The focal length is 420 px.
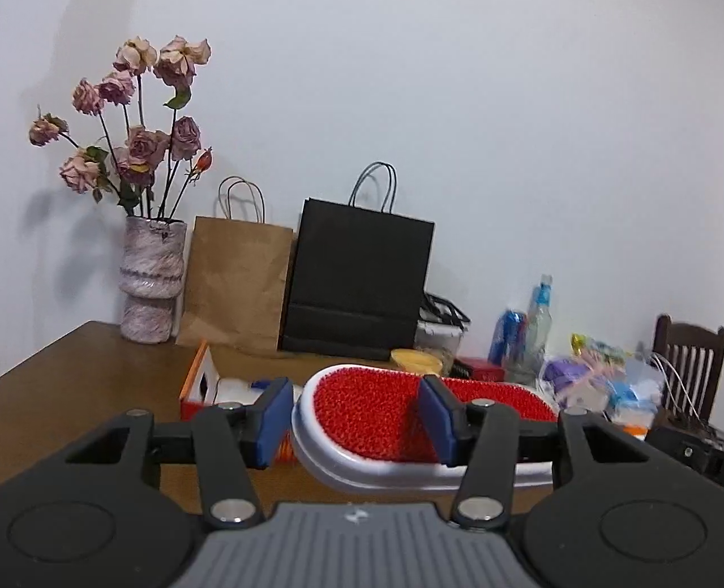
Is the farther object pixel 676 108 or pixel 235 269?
pixel 676 108

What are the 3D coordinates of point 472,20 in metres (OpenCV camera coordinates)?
(0.273, -0.665, 0.850)

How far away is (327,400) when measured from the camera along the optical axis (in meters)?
0.15

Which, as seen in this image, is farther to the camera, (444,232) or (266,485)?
(444,232)

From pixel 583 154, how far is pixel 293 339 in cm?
85.7

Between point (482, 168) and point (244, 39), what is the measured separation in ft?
2.02

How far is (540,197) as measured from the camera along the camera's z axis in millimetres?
955

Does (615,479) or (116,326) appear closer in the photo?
(615,479)

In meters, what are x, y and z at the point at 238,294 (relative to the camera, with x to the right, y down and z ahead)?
(-0.243, 0.002, 0.805)

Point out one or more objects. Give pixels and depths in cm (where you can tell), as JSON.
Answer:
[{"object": "brown paper bag", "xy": [236, 285], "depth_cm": 80.5}, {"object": "black paper bag", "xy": [355, 279], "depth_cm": 80.0}, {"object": "open orange-edged box", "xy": [202, 387]}, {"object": "brown table", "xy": [50, 387], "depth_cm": 47.0}]

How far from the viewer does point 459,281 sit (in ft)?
3.14

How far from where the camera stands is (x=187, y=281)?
81.2 cm

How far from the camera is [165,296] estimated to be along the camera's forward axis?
74.5 cm

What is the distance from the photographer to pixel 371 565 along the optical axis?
4.9 cm

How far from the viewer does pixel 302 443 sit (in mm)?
140

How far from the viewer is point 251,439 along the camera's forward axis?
0.10 meters

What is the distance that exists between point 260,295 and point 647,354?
3.789 feet

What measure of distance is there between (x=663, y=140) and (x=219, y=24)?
127.3cm
